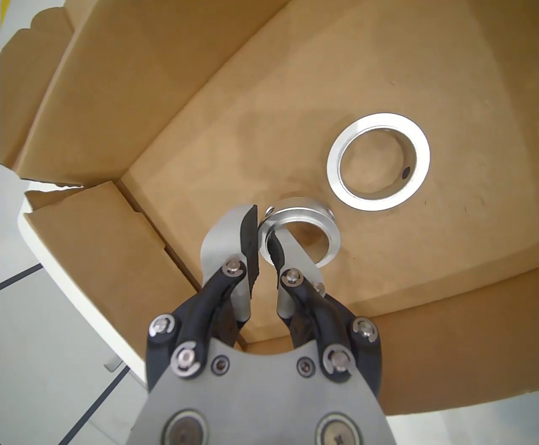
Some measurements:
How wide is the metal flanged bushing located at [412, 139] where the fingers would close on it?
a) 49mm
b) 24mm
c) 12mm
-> a
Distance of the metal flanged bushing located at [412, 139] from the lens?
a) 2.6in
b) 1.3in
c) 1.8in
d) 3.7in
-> d
